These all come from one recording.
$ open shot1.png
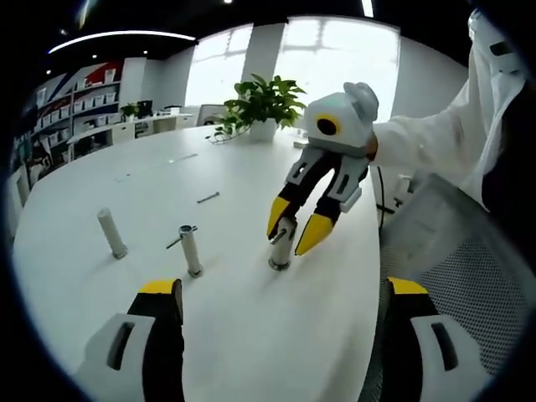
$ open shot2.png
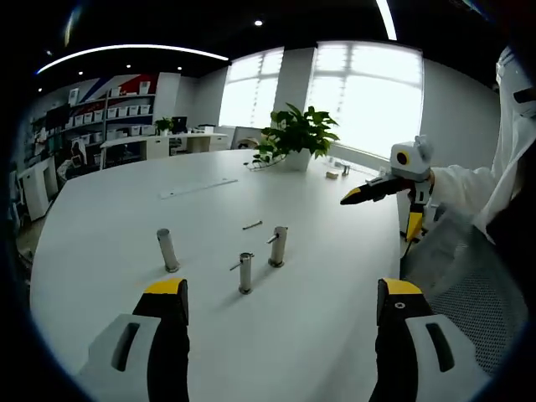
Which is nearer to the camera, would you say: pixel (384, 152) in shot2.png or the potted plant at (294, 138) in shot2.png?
The potted plant at (294, 138) in shot2.png
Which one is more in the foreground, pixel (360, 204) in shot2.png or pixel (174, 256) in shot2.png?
Pixel (174, 256) in shot2.png
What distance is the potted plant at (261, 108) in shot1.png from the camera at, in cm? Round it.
75 cm
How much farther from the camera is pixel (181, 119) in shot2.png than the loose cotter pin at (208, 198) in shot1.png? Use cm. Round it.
263 cm
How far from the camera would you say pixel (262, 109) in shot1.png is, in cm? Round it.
75 cm
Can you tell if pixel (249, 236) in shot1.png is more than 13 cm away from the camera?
Yes
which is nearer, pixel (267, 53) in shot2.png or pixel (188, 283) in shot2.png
Pixel (188, 283) in shot2.png
